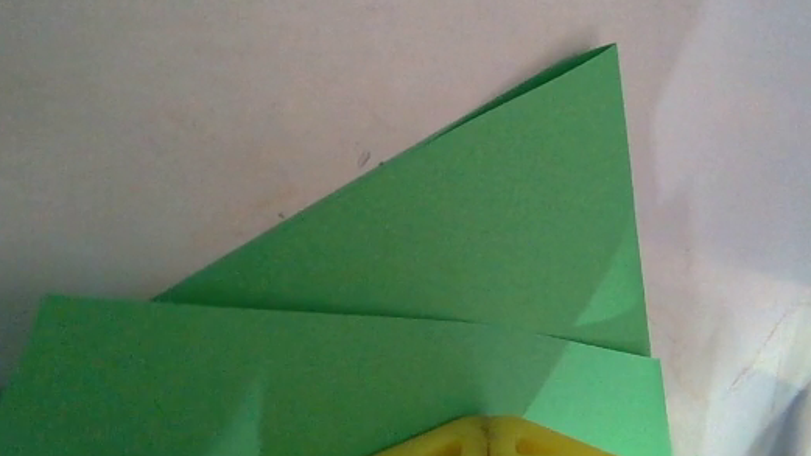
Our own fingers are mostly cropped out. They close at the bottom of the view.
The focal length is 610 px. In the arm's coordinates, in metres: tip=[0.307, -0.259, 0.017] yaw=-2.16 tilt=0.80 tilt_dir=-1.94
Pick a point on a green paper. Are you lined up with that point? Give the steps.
Green paper: at (203, 411)
Where the gripper would land if it went straight down: (478, 441)
Gap right in the image ≈ -0.040 m
Gap up in the image ≈ 0.025 m
Image right, in the arm's axes = (cos(yaw), sin(yaw)) = (cos(-2.16), sin(-2.16)) = (-0.556, -0.831)
Image up, in the arm's axes = (-sin(yaw), cos(yaw)) = (0.831, -0.556)
Move = gap right · image right + gap up · image up = -0.040 · (-0.556, -0.831) + 0.025 · (0.831, -0.556) = (0.043, 0.019) m
Target = tip + move = (0.307, -0.259) + (0.043, 0.019) = (0.350, -0.240) m
Distance to move = √(0.043² + 0.019²) = 0.047 m
Lined up (within 0.02 m)? 0.047 ≥ 0.02, so no
